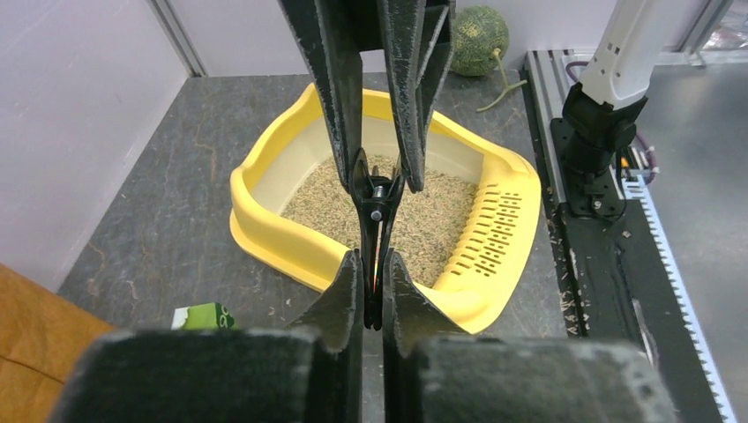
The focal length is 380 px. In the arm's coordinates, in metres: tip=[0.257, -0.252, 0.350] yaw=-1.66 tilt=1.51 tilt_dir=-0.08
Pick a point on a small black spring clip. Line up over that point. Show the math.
Small black spring clip: at (375, 211)
Spot straight below the gripper: (375, 260)
Error right in the image ≈ 0.002 m
Error up in the image ≈ 0.013 m
Image right, in the arm's axes = (cos(yaw), sin(yaw)) = (cos(-1.66), sin(-1.66)) = (-0.089, -0.996)
Image up, in the arm's axes = (-sin(yaw), cos(yaw)) = (0.996, -0.089)
Move = error right * image right + error up * image up = 0.002 * (-0.089, -0.996) + 0.013 * (0.996, -0.089) = (0.013, -0.003) m
Goal = tip + move = (0.257, -0.252) + (0.013, -0.003) = (0.270, -0.255) m
Distance to move = sqrt(0.013^2 + (-0.003)^2) = 0.013 m
Lined up to begin with (within 0.02 m)? 0.013 < 0.02, so yes
